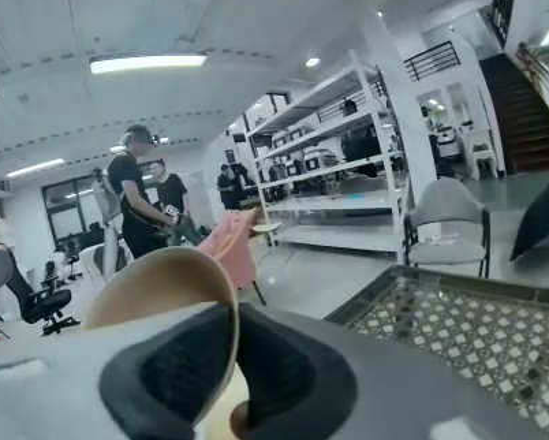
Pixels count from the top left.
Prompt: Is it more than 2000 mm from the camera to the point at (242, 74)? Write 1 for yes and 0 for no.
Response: 1

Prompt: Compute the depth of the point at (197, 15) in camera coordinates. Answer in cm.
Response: 135.2 cm from the camera.

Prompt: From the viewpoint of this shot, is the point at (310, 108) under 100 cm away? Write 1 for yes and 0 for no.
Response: 0

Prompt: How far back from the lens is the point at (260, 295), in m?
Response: I'd say 1.662 m.

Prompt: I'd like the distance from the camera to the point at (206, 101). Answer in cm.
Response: Estimated at 334.3 cm.

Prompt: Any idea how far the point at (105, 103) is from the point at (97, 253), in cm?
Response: 215.6 cm

